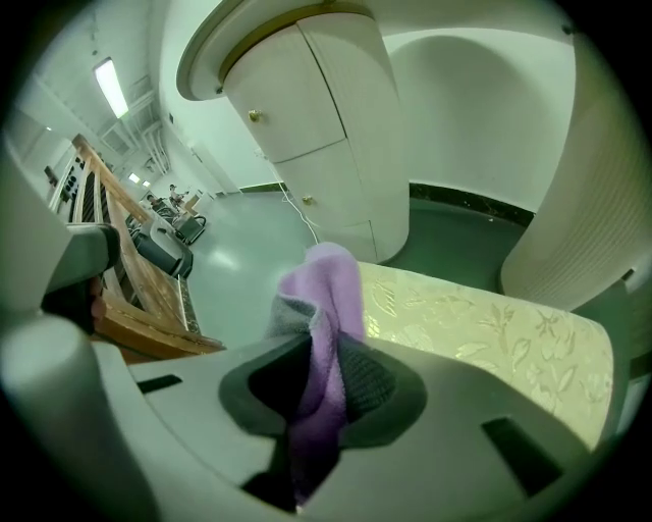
**Need depth of the cloth at (331, 297) from the camera. In metres, please.**
0.12

**Which is the more faraway one, pixel (328, 321) or pixel (227, 288)?**
pixel (227, 288)

**What is the direct line distance between the cloth at (331, 297) and pixel (220, 186) (metres)?**
3.50

**Quick one: pixel (245, 213) or pixel (378, 255), which is farther out from the camera?**
pixel (245, 213)

**Let me know how far beyond pixel (229, 180) pixel (211, 199) sits along the viewing direction. In metres, please.**
1.23

**How far from pixel (211, 199) is pixel (378, 255) (metres)?**
4.51

